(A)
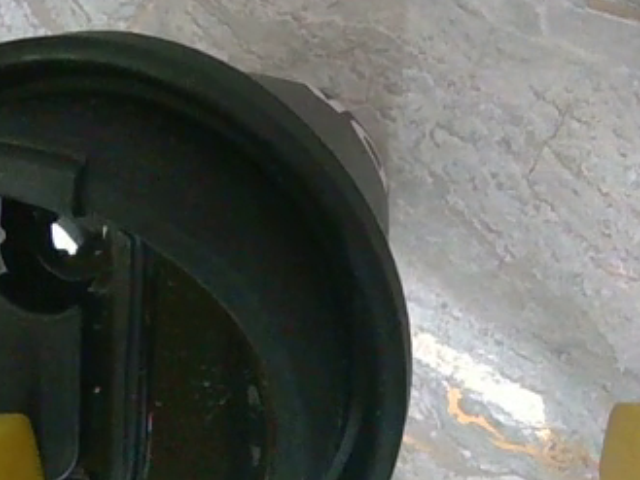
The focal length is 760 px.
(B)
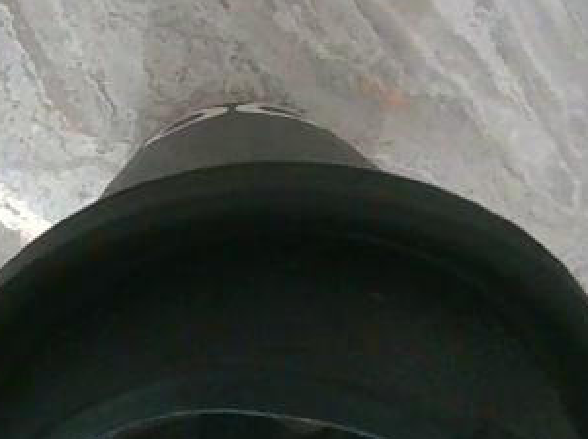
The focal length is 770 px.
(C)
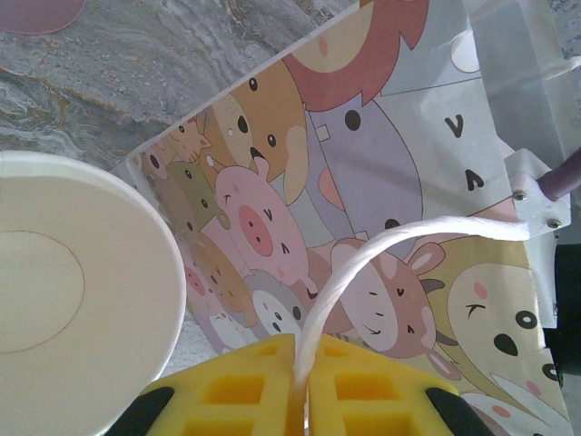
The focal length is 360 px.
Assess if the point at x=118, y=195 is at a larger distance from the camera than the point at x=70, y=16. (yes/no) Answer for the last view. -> no
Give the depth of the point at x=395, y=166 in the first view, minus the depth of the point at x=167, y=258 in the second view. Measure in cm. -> 12.1
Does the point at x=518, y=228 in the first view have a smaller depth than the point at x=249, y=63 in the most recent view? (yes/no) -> yes
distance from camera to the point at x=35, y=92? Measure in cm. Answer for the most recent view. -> 25.5
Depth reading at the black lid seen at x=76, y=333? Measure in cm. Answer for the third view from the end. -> 9.5
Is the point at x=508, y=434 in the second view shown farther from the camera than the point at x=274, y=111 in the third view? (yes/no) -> no
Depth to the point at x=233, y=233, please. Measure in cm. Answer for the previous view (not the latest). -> 7.9
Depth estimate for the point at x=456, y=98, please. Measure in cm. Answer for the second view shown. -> 19.7
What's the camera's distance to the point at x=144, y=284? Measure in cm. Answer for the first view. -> 9.2
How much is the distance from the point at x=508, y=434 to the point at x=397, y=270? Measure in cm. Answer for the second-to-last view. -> 2.0
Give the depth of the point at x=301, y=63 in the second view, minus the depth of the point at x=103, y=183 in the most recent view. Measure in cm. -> 7.1
